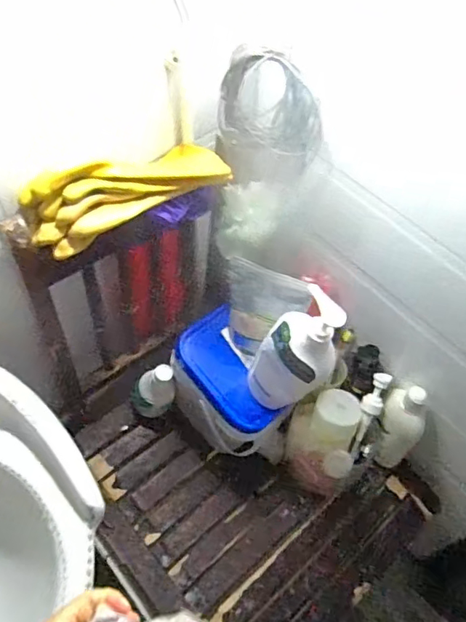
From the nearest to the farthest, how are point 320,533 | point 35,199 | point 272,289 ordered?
point 35,199 → point 272,289 → point 320,533

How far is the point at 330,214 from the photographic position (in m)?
0.816

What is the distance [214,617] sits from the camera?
0.824m

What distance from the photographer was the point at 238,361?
86.4cm

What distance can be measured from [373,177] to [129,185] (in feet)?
1.143

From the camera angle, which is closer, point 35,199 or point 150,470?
point 35,199

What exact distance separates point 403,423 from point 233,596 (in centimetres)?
39.1

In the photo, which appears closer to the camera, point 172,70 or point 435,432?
point 172,70

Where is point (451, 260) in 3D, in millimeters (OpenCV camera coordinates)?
(308, -71, 750)

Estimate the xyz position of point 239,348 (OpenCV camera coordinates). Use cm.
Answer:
(1.1, 6.2, 87.1)

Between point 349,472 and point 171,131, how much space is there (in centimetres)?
63.0

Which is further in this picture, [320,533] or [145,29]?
[320,533]

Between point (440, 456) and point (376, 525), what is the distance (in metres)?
0.168

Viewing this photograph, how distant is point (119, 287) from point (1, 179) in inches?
9.05

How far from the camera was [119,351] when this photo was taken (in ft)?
2.916

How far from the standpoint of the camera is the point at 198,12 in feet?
2.053

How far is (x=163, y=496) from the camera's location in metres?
0.924

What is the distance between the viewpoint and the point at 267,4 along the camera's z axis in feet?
2.081

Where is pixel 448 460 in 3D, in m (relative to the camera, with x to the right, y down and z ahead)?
(0.380, 0.263, 0.937)

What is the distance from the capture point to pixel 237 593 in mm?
845

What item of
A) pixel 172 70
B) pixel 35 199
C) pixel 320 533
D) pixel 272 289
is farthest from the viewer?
pixel 320 533

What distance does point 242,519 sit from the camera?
0.913 meters

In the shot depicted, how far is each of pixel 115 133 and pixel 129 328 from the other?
318 mm
